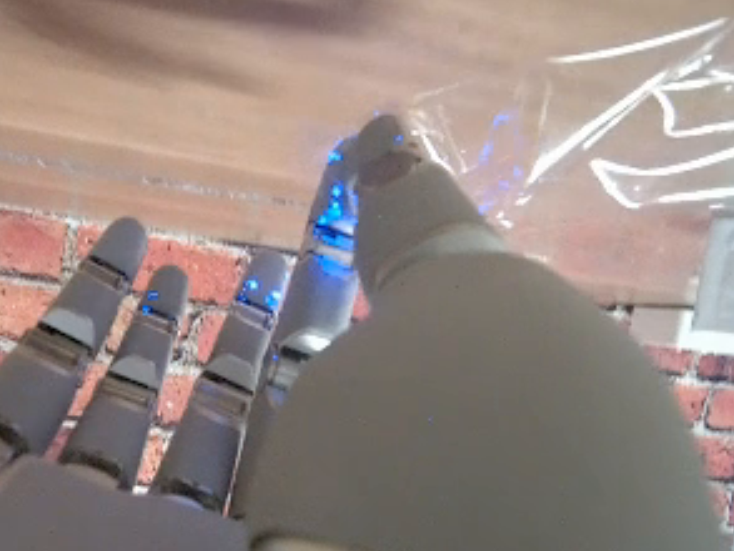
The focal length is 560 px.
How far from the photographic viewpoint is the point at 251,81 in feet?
0.622

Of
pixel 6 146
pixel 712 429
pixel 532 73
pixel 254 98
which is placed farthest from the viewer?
pixel 712 429

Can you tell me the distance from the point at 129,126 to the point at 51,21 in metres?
0.091

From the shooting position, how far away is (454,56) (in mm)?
168

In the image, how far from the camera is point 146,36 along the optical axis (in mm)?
161

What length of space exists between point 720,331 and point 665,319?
0.545 metres

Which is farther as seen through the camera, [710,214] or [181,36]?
[710,214]

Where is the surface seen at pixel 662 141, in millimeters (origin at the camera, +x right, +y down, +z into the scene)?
(90, -37, 215)

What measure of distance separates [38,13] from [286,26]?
7.0 centimetres

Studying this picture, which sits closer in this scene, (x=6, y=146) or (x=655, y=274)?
(x=6, y=146)

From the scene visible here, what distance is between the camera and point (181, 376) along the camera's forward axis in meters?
0.610

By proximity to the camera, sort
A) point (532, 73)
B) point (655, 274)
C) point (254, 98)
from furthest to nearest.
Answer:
point (655, 274) → point (254, 98) → point (532, 73)

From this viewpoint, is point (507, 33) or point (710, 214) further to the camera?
point (710, 214)

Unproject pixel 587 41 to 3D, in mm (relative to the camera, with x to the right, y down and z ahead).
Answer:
(49, -49, 158)

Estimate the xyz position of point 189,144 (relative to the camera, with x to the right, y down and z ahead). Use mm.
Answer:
(-85, -58, 263)

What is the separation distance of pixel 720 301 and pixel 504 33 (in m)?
0.221

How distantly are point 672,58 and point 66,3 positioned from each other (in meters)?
0.151

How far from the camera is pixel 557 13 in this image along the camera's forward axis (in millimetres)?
146

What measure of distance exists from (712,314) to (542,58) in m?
0.205

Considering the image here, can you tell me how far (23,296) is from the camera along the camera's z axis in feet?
1.773

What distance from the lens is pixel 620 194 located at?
287mm

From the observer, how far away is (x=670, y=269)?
1.696ft

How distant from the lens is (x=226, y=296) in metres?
0.634
